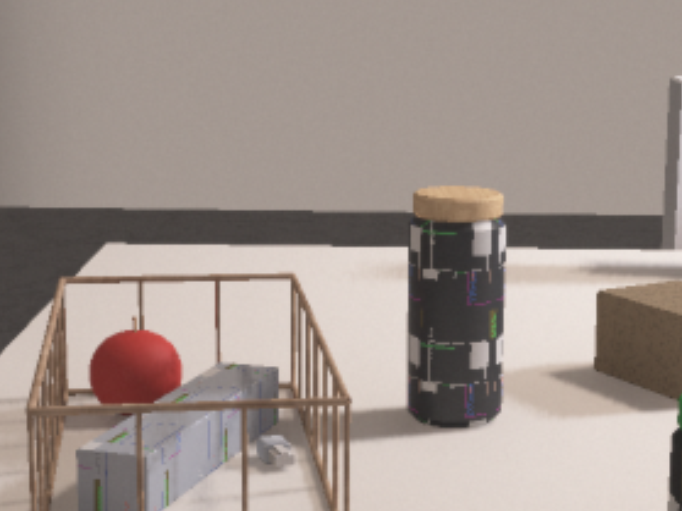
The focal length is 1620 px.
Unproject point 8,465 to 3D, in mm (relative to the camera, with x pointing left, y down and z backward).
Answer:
(197, 125, -976)

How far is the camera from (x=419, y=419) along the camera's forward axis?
1.056 metres

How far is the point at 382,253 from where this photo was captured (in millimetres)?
1645

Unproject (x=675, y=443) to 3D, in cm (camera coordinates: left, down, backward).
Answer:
(-15.3, 8.6, -72.9)

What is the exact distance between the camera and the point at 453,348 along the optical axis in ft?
3.385

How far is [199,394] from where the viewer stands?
0.991 metres

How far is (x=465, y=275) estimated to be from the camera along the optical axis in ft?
3.356

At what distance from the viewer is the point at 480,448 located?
1.005 m

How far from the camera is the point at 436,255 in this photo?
1024mm

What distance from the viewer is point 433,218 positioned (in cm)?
102.4

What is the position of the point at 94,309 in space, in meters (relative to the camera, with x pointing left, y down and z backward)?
(0.208, 0.046, -1.388)

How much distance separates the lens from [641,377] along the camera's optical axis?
1143 mm
